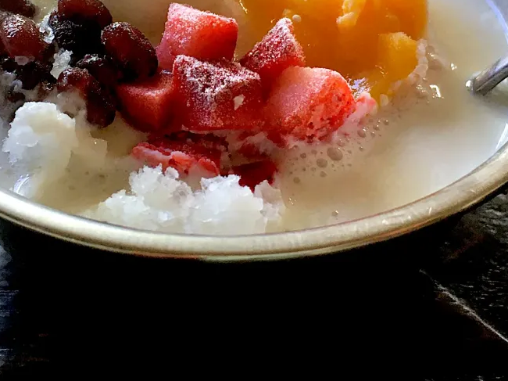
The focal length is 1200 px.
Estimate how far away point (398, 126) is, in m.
0.280
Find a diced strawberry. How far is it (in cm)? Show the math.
Pixel: (216, 95)
Edges: (174, 82), (262, 110)
Size in the image = sqrt((262 - 174)**2 + (110 - 82)**2) = 92 px
Real size ~ 2.0 cm
Depth = focal length * real size / size in the image = 1200 * 2.0 / 92 = 26.1 cm
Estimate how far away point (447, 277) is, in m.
0.275
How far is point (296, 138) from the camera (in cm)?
26.7
